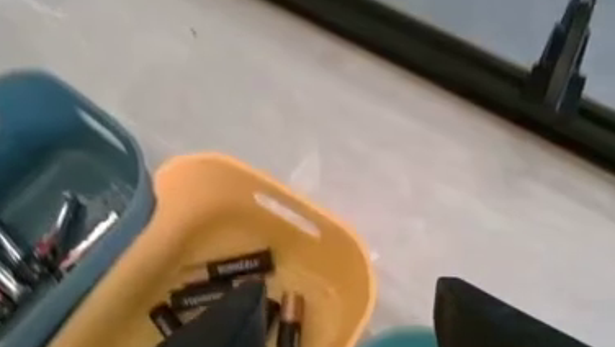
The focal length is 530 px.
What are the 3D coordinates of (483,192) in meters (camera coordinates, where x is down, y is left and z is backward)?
(0.010, -0.087, -0.261)

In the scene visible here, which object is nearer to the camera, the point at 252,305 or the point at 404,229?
the point at 252,305

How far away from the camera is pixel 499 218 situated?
25.4 centimetres

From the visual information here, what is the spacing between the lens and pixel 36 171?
0.919 ft

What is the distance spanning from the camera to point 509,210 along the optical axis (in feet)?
0.840

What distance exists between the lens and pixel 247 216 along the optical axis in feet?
0.793

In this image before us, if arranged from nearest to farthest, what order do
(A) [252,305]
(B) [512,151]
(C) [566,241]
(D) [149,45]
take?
(A) [252,305], (C) [566,241], (B) [512,151], (D) [149,45]

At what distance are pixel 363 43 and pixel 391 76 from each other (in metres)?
0.027

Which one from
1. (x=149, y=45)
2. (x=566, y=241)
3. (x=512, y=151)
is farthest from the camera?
(x=149, y=45)

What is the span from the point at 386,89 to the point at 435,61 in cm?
2.9

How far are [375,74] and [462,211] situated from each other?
0.093 metres

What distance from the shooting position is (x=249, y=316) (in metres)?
0.085

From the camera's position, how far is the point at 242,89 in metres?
0.304

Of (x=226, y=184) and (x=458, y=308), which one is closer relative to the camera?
(x=458, y=308)

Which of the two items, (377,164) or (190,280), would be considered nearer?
(190,280)

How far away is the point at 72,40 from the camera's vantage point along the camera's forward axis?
33.4cm

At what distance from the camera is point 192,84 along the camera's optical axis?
309 millimetres

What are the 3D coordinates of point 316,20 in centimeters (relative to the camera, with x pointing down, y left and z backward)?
(-8.9, -0.5, -32.1)

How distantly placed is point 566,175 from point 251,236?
157mm

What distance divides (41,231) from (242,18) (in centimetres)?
16.7

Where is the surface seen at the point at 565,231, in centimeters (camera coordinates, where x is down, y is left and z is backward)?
(2.7, -12.1, -24.8)

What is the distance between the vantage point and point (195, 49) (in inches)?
12.64

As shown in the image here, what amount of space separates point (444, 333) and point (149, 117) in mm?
242
